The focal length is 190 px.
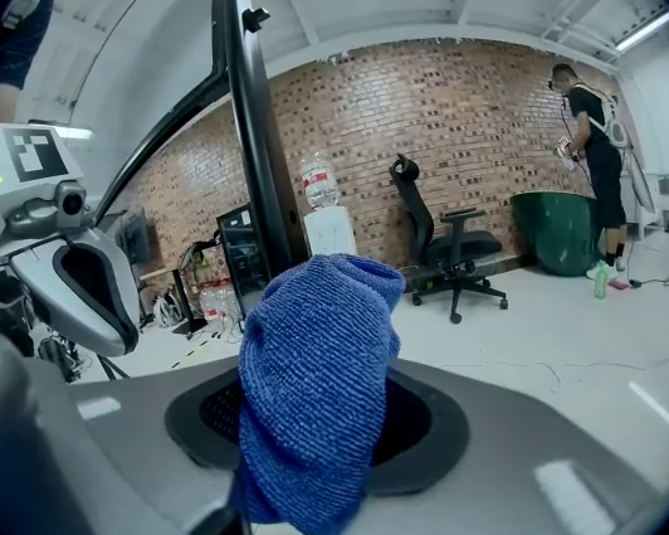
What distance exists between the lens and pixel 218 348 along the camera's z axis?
1.148m

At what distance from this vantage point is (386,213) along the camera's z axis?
4.545 feet

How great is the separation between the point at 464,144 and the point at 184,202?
266.6 centimetres

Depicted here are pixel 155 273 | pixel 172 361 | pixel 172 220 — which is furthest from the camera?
pixel 172 220

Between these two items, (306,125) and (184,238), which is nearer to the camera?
(306,125)

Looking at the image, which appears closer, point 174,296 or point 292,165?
point 292,165

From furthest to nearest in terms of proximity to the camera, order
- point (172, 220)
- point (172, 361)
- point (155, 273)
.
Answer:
point (172, 220) > point (155, 273) > point (172, 361)

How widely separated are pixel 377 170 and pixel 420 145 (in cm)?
39.3

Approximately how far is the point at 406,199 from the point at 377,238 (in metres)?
0.427

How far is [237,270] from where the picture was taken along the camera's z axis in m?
1.275

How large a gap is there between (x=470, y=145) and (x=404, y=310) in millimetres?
1370

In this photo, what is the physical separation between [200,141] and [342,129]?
1.438 meters

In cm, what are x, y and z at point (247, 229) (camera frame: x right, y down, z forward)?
(-59.2, -25.8, 120.5)

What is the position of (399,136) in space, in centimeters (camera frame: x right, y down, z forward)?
(50.6, -98.6, 125.6)

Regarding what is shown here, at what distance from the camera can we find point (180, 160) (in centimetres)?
151.4

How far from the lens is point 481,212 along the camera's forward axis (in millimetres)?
769

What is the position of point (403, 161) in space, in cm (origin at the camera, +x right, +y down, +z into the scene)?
(42.8, -64.4, 106.0)

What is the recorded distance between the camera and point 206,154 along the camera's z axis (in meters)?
1.478

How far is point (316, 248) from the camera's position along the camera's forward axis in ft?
3.864

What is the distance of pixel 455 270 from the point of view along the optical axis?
3.558ft

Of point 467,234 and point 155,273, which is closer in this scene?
point 467,234

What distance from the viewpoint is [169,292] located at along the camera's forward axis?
6.059ft

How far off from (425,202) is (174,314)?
109.68 inches
